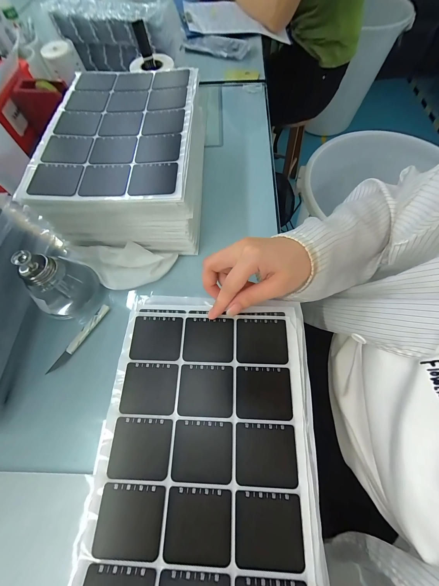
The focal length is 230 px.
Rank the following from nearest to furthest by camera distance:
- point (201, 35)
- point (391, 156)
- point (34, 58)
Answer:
point (34, 58) → point (201, 35) → point (391, 156)

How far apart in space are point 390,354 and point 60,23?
2.925 feet

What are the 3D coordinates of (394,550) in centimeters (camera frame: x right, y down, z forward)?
(16.6, 24.5, 22.3)

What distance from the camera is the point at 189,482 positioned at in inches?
8.32

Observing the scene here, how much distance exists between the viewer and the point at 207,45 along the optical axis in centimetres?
62.1

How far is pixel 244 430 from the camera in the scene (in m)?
0.226

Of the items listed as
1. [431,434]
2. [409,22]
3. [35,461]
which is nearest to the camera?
[431,434]

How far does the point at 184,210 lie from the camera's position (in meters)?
0.288

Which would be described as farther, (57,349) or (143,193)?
(57,349)

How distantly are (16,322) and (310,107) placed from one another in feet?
3.835

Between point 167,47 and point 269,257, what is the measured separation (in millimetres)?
598

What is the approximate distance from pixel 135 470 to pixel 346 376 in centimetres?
26.8

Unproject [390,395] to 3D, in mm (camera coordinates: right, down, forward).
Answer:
(176, 105, 242)

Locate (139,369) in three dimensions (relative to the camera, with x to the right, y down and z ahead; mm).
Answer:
(-86, 82, 253)

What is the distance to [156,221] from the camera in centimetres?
30.6

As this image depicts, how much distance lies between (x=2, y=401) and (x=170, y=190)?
0.328 m

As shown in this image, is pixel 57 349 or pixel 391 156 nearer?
pixel 57 349

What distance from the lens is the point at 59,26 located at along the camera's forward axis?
527mm

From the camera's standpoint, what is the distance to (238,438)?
225 mm

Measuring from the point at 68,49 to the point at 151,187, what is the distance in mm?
529

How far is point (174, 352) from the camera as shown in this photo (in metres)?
0.259

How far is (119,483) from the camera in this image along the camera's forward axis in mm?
211
